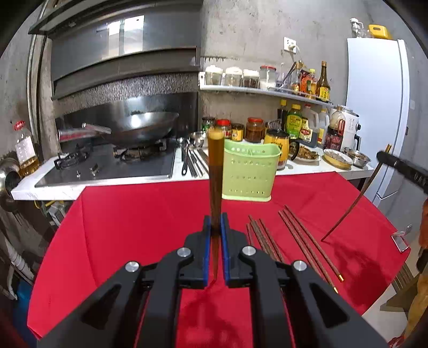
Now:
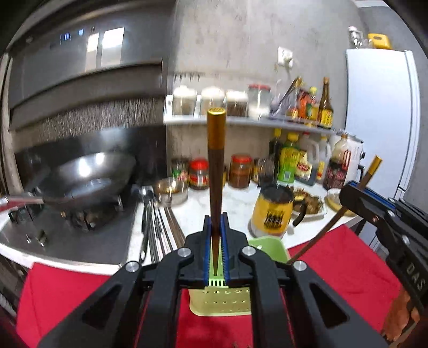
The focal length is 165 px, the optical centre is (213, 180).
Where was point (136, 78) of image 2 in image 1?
[176, 58]
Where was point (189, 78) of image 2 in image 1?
[216, 60]
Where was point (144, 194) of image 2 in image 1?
[181, 141]
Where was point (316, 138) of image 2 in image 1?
[316, 110]
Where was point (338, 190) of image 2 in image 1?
[335, 151]
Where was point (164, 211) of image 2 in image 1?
[198, 151]
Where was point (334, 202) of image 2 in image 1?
[329, 157]
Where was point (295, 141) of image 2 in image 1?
[298, 110]
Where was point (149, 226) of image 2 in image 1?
[187, 158]
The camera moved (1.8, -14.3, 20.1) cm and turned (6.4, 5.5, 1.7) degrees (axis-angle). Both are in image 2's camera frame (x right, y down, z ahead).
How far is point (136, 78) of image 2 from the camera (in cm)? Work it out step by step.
In image 1: (176, 58)
Lens distortion: too large to triangulate
Estimated depth ≈ 45.5 cm
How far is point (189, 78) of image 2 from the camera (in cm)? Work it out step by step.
In image 1: (216, 60)
Lens distortion: too large to triangulate
Estimated depth ≈ 53.5 cm
